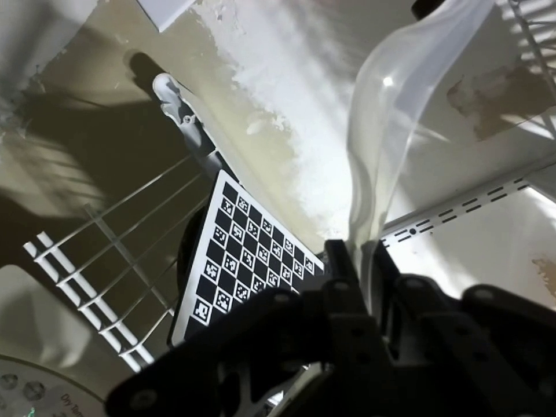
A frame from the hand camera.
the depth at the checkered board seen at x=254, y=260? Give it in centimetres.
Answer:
Roughly 42.3 centimetres.
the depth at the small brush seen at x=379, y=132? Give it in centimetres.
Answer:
Roughly 15.0 centimetres.
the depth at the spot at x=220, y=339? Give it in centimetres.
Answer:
Roughly 10.1 centimetres.
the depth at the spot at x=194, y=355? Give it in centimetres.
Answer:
Roughly 9.6 centimetres.
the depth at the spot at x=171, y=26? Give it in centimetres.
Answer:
Roughly 54.9 centimetres.
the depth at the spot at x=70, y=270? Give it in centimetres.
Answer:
Roughly 32.7 centimetres.
